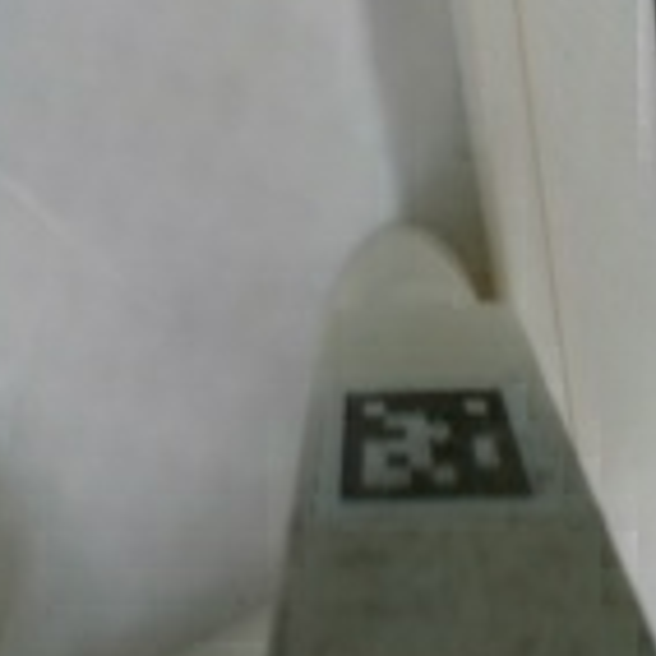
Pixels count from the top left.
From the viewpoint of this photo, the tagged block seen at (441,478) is 7.9 cm away.
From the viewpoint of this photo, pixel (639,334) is 11.7 cm away.
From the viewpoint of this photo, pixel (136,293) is 14.3 cm away.
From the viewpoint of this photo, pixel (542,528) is 7.1 cm away.
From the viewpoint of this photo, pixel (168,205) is 14.0 cm away.
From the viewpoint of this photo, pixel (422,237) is 13.5 cm away.
